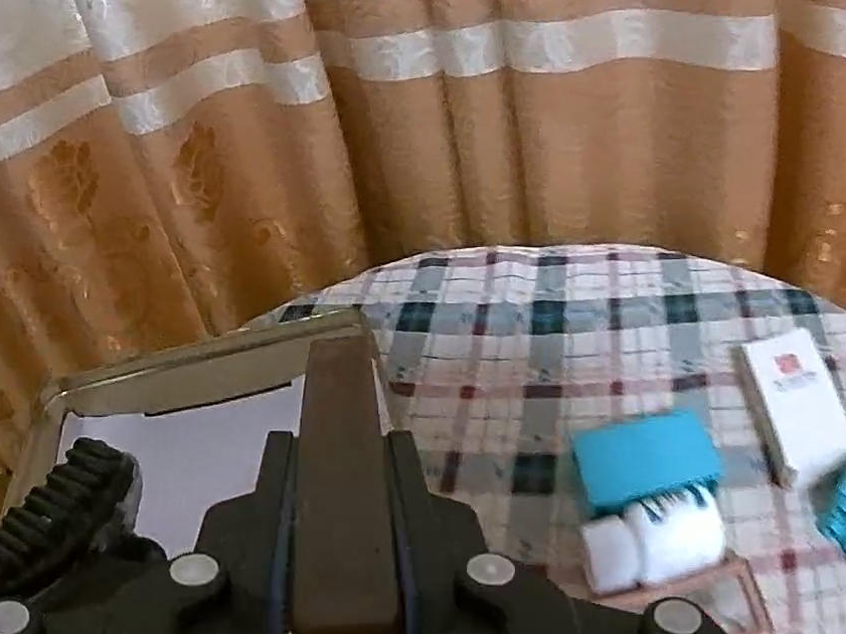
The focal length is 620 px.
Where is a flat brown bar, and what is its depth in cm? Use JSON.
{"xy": [339, 483], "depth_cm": 9.9}
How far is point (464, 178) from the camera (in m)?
0.451
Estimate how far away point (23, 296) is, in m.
0.717
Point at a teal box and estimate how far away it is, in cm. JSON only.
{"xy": [644, 461], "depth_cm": 23.2}
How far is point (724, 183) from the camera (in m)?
0.347
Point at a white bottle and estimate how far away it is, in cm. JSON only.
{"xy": [658, 538], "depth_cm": 20.0}
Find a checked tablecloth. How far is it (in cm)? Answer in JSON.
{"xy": [778, 502], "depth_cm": 21.9}
